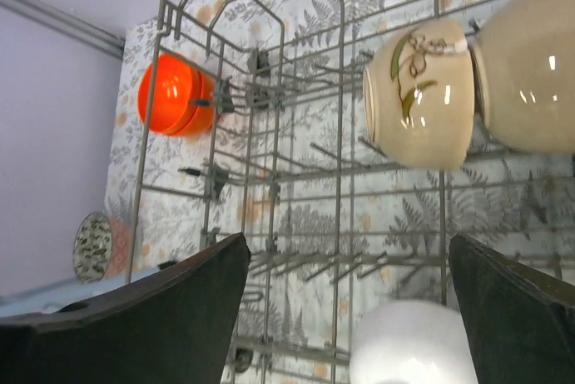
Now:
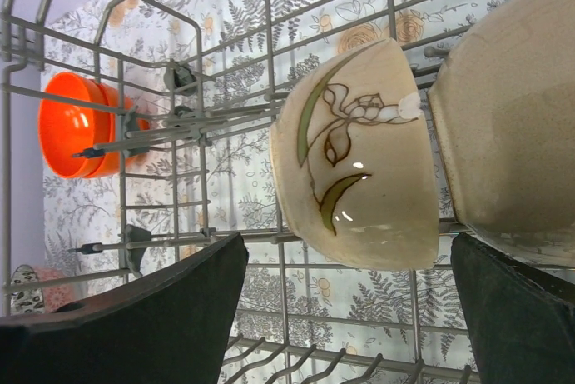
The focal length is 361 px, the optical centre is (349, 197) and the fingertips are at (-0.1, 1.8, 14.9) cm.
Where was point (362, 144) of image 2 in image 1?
[432, 65]
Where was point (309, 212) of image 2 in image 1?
[394, 108]
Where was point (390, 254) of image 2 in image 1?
[442, 142]
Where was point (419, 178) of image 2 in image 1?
[465, 85]
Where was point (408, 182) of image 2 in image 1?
[459, 87]
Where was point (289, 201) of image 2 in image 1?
[380, 104]
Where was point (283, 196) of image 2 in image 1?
[376, 102]
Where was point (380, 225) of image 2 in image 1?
[438, 116]
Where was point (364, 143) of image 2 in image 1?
[434, 64]
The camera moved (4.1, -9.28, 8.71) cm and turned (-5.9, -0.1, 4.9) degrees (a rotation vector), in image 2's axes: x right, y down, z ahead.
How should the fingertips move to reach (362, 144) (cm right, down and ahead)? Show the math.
Match in image 1: (432, 65)
Lens distortion: small
Corrected for the turn = (432, 65) rotated by (5.9, 0.1, -4.9) degrees = (423, 14)
Disparity in y = 14 - 144 = -130 px
Pixels from centre = 14 - 197 = -183 px
Depth = (focal length * move down - pixels from centre * move ahead) / disparity = (361 * (-9.28) - (-183) * 8.71) / (-130) = (-3350.08 - (-1593.93)) / (-130) = -1756.15 / (-130) = 13.5 cm
Right of the camera = (x - centre x) * depth / focal length = (362 - 349) * 13.5 / 361 = 0.5 cm
Down from the camera = (y - centre y) * depth / focal length = (144 - 197) * 13.5 / 361 = -2.0 cm
Offset = (right, down, depth) - fingertips = (0.5, -2.0, 13.5) - (-0.1, 1.8, 14.9) = (0.6, -3.8, -1.4) cm
Between the fingers? no
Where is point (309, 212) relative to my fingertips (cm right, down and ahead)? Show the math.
Match in image 1: (394, 108)
Lens distortion: small
Corrected for the turn = (394, 108) rotated by (5.9, 0.1, -4.9) degrees = (386, 64)
Disparity in y = 64 - 212 = -148 px
Pixels from centre = 64 - 197 = -133 px
Depth = (focal length * move down - pixels from centre * move ahead) / disparity = (361 * (-9.28) - (-133) * 8.71) / (-148) = (-3350.08 - (-1158.43)) / (-148) = -2191.65 / (-148) = 14.8 cm
Right of the camera = (x - centre x) * depth / focal length = (309 - 349) * 14.8 / 361 = -1.6 cm
Down from the camera = (y - centre y) * depth / focal length = (212 - 197) * 14.8 / 361 = 0.6 cm
Offset = (right, down, depth) - fingertips = (-1.6, 0.6, 14.8) - (-0.1, 1.8, 14.9) = (-1.5, -1.2, -0.1) cm
Between the fingers? maybe
